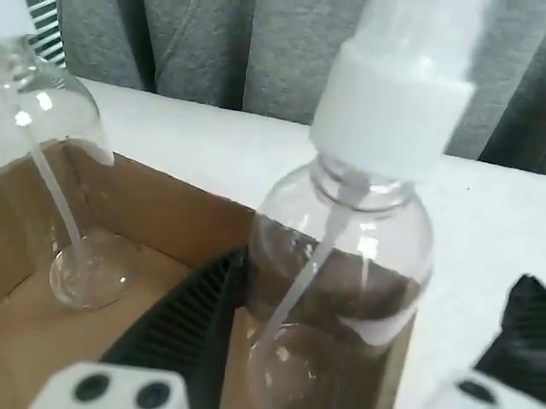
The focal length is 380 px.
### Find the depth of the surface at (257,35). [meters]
0.309 m

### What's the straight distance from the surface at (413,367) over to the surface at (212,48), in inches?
11.7 in

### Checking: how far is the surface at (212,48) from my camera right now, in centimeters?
34.5 cm

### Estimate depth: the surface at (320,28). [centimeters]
29.1 cm

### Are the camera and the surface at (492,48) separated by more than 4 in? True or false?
true

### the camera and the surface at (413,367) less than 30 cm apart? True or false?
true

